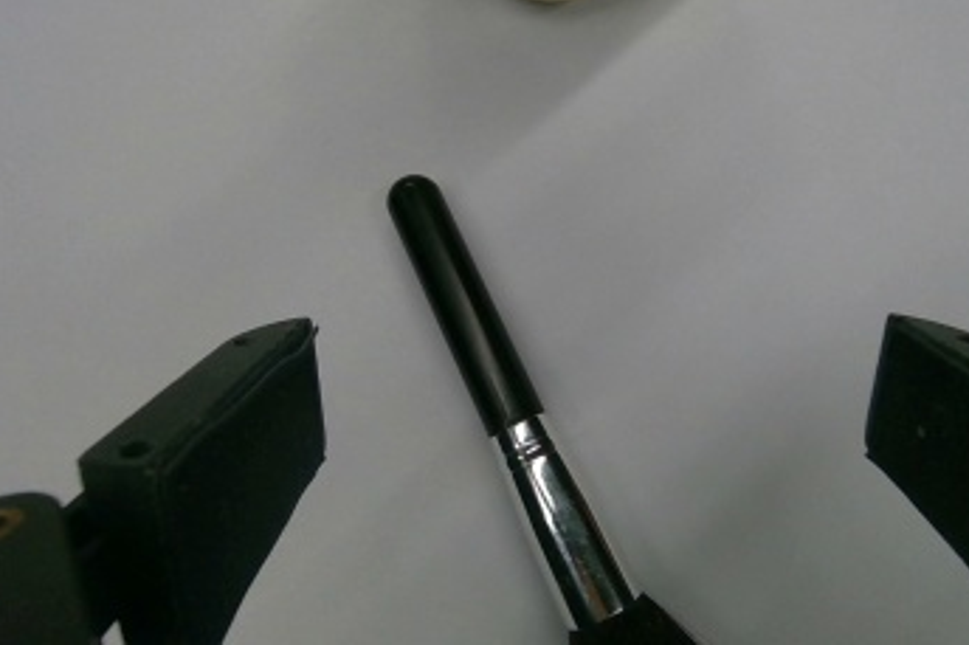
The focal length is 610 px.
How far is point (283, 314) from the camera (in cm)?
18.8
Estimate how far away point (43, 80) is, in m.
0.21
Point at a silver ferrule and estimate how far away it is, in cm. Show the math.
Location: (595, 595)
Edge pixels: (530, 536), (588, 507)
Size in the image = √((588 − 530)² + (536 − 507)²) = 65 px
Real size ≈ 1.6 cm
Depth = focal length × real size / size in the image = 610 × 1.6 / 65 = 15.0 cm
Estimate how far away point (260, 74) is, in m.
0.21
